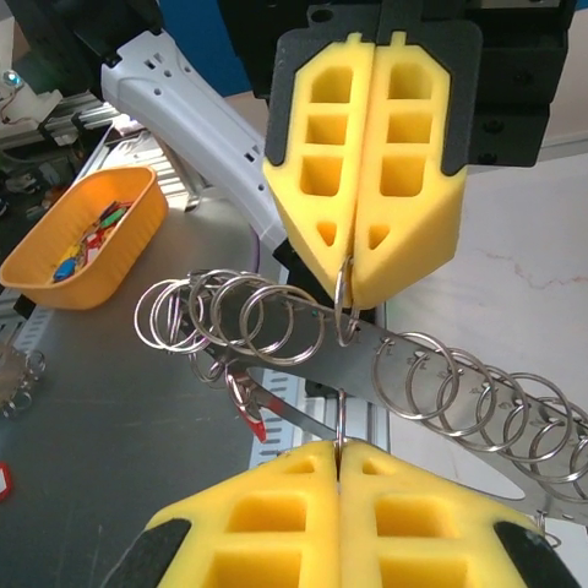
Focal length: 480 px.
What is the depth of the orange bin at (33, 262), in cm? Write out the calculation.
True span ≈ 24.5 cm
Opposite edges: (36, 301), (153, 170)
Apparent span = √((153 - 36)² + (301 - 170)²) = 176 px
Depth = focal length · true span / apparent span = 480 · 24.5 / 176 = 66.8 cm
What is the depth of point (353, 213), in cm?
11.4
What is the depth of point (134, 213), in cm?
65.7
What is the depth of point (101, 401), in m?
0.534
